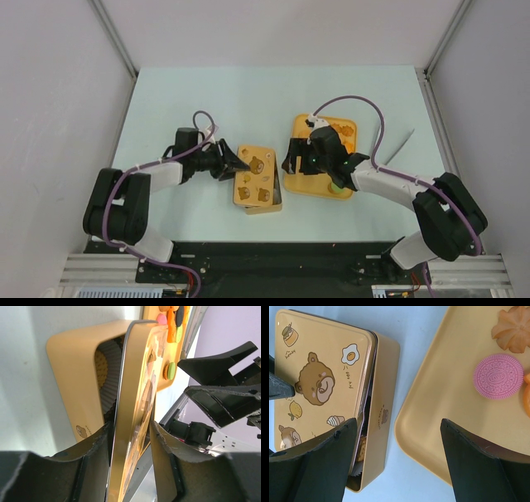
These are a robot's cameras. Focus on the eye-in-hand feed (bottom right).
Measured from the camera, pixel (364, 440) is 0.195m away.
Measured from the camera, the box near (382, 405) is 0.205m away.
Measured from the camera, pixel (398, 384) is 0.228m away.
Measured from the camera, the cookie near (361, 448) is 0.196m away.
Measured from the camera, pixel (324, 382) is 0.189m away.
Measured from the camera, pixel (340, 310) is 0.257m away.
